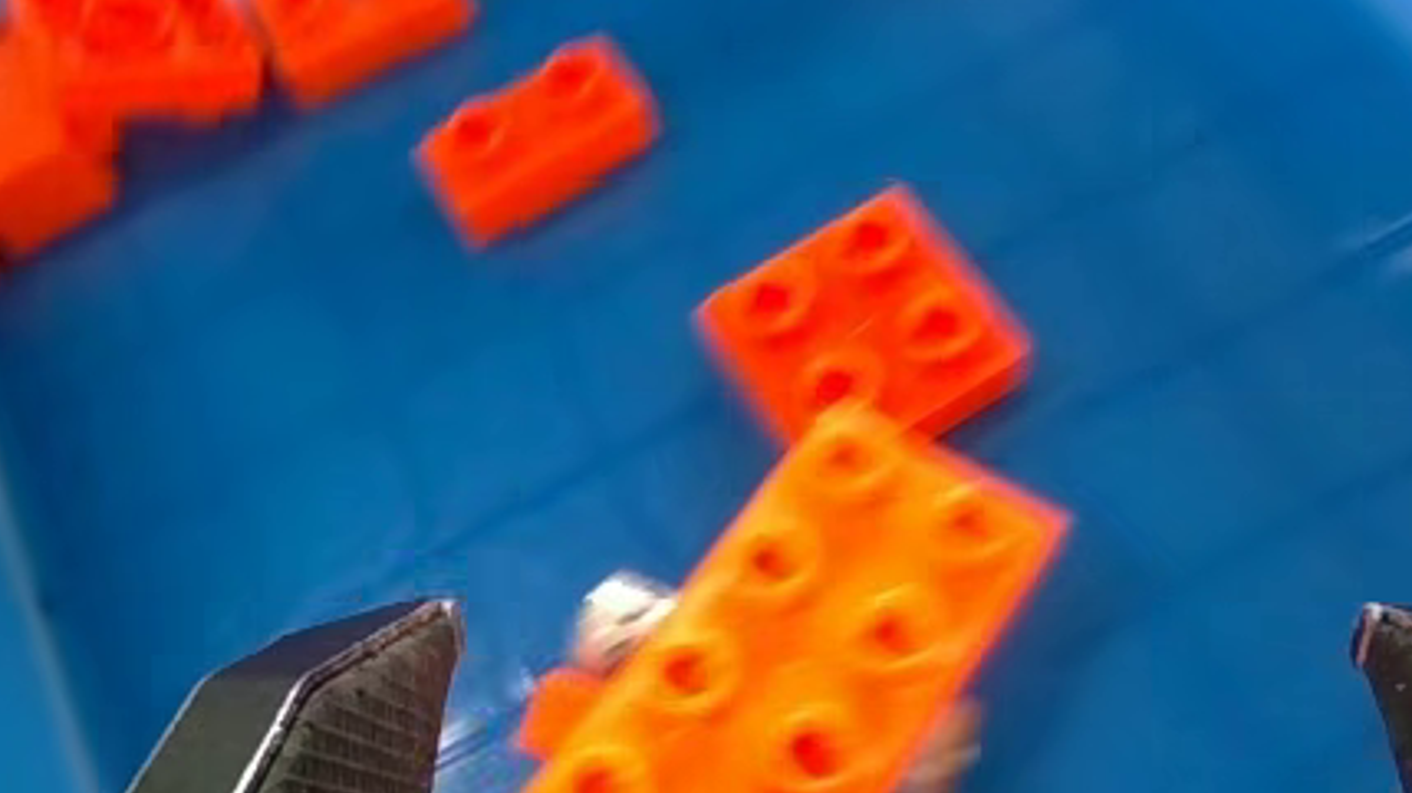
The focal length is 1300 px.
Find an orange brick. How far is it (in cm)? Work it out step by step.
Pixel: (791, 695)
Endpoints: (676, 608), (906, 761)
Apparent span = √((906 − 676)² + (761 − 608)²) = 276 px
True span ≈ 3.1 cm
Distance from the camera = focal length × true span / apparent span = 1300 × 3.1 / 276 = 14.6 cm
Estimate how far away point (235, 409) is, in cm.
20.1
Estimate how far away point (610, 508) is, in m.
0.19
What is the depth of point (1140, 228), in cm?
18.5
